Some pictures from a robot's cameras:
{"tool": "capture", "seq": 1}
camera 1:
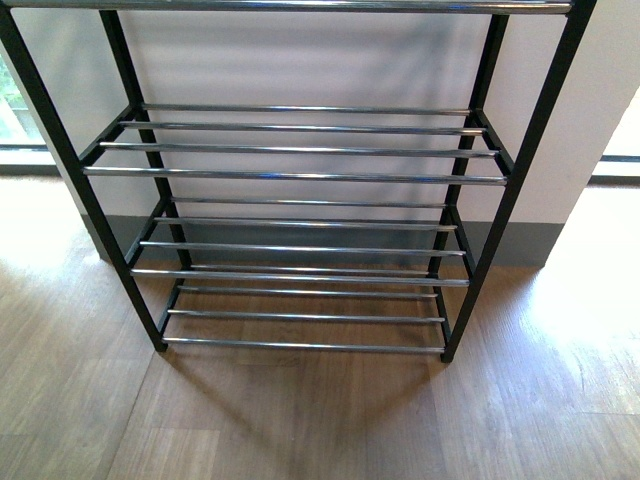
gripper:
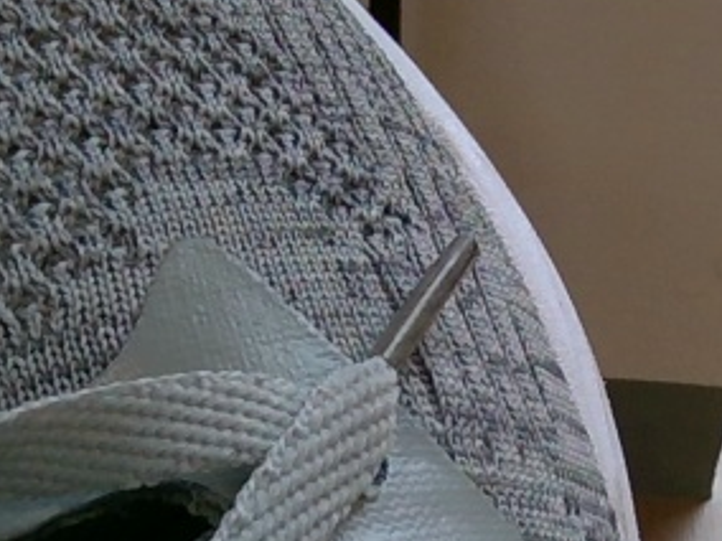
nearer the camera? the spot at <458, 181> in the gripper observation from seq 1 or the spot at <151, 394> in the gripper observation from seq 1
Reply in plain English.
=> Pretty sure it's the spot at <151, 394> in the gripper observation from seq 1.
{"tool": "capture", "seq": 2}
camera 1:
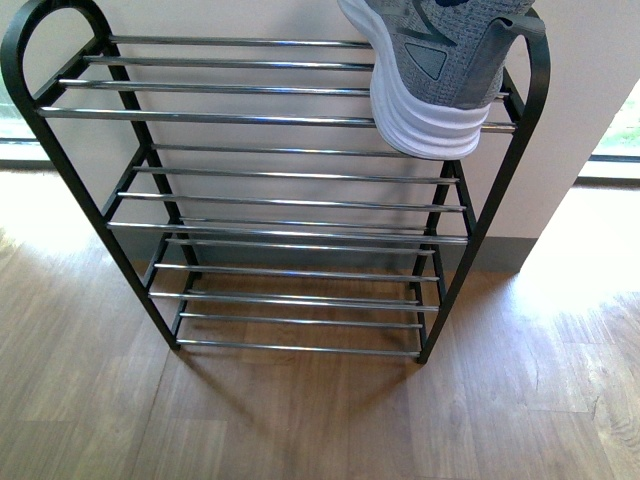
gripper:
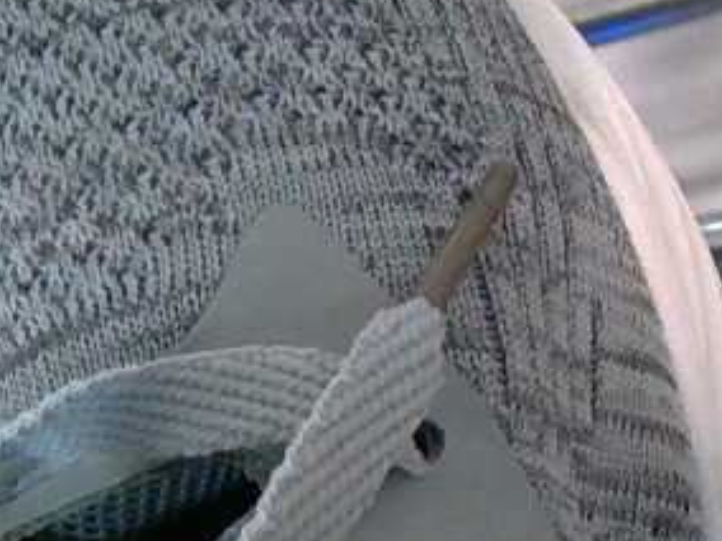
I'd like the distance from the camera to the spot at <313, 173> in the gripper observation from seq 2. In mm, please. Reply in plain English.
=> Around 98 mm.
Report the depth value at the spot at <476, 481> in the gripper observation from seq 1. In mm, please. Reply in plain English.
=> Estimated at 87 mm.
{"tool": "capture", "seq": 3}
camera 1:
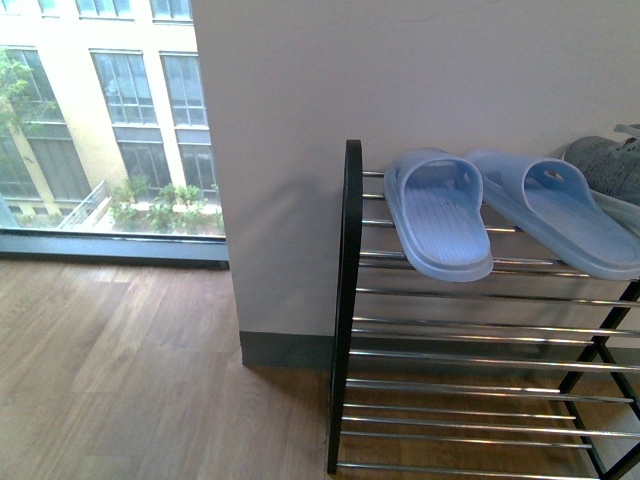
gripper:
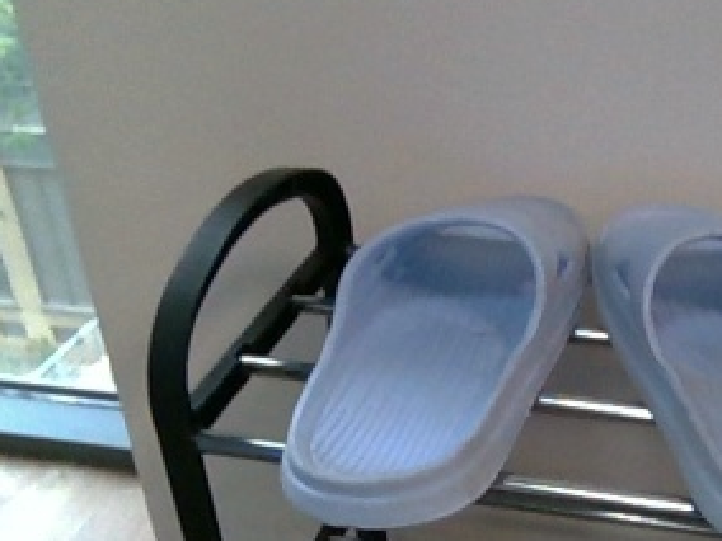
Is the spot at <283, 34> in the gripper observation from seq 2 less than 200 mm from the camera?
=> yes
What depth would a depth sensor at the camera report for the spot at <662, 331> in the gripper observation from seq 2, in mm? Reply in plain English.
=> 106 mm or so.
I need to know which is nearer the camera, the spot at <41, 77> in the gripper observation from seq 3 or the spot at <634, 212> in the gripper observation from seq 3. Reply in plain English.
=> The spot at <634, 212> in the gripper observation from seq 3, by the look of it.
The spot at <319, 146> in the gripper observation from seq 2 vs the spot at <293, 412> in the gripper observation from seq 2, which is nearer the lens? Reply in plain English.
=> The spot at <293, 412> in the gripper observation from seq 2.
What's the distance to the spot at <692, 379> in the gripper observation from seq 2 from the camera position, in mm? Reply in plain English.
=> Depth: 110 mm.
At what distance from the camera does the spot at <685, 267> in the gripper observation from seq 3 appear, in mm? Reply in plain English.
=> Somewhere near 432 mm.
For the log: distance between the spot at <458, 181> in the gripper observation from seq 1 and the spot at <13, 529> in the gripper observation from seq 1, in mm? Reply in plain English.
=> Around 54 mm.
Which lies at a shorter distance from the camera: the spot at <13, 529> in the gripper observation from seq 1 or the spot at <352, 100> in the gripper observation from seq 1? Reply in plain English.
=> It's the spot at <13, 529> in the gripper observation from seq 1.
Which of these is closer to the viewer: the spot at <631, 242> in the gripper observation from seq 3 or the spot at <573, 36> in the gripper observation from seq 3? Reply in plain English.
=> The spot at <631, 242> in the gripper observation from seq 3.
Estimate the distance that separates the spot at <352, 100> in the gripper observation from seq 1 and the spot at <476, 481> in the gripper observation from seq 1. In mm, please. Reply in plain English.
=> I get 43 mm.
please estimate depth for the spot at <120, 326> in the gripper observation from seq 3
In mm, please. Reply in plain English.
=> Roughly 706 mm.
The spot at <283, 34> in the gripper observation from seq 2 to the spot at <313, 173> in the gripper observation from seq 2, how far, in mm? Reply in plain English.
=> Straight line: 17 mm.
